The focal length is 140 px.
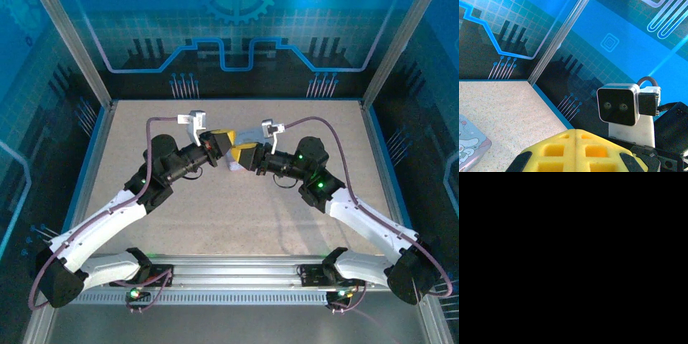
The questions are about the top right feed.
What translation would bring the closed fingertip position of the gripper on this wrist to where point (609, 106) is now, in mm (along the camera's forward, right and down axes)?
(64, 39, -11)

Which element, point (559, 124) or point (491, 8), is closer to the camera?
point (491, 8)

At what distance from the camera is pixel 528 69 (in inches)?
33.56

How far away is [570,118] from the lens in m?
0.818

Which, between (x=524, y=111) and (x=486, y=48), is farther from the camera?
(x=524, y=111)

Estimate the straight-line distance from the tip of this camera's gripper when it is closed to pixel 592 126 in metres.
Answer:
0.694

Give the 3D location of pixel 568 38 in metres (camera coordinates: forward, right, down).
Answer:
(0.803, -0.030, -0.273)

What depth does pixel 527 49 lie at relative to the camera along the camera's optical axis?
29.06 inches

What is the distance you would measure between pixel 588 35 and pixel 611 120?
0.664m

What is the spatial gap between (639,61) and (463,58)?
738 mm

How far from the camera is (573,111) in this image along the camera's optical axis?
805 mm

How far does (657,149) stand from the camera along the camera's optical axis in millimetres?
149

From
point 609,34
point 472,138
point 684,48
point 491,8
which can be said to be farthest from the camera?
point 609,34

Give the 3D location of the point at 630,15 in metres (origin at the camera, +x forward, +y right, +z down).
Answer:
(0.642, 0.266, -0.324)

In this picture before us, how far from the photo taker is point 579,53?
0.775 m

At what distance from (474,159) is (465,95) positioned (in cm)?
30.3

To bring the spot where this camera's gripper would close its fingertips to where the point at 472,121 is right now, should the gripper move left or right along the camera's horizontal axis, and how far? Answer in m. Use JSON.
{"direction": "left", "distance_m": 0.341}

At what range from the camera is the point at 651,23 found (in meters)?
0.605

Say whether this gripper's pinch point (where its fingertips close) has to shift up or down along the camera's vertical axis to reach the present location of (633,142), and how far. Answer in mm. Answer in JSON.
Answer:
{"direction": "down", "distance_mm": 31}

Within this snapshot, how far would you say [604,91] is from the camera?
0.156m

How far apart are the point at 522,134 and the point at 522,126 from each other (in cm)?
4.0

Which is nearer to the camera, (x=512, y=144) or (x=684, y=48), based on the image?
(x=512, y=144)

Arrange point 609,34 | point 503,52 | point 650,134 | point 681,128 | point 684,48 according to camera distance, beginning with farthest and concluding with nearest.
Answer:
point 609,34 > point 503,52 > point 684,48 > point 681,128 > point 650,134

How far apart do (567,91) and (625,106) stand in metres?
0.682

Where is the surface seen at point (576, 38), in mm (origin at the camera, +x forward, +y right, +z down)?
(779, 17, -266)

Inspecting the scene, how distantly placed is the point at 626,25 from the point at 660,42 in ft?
0.563

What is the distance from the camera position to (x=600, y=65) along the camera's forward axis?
0.725 m
